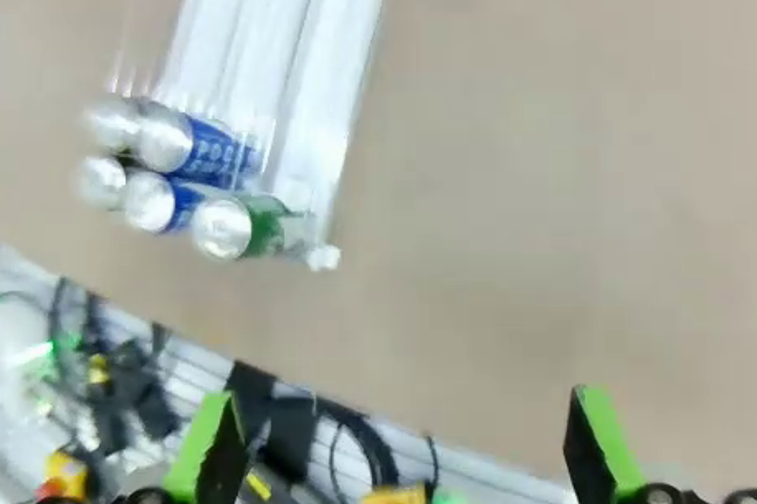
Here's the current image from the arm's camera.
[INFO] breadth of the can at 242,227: 0.05 m
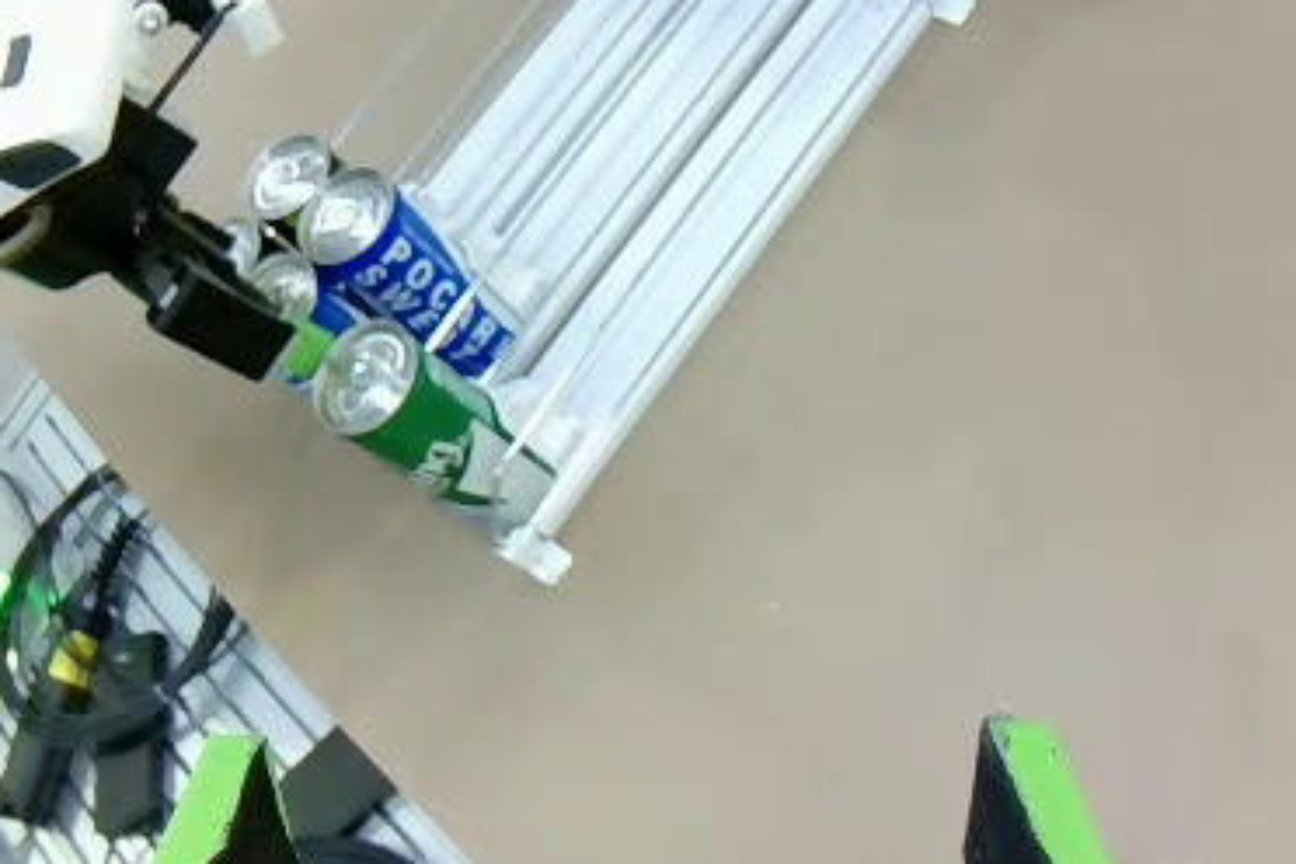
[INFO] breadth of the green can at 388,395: 0.05 m
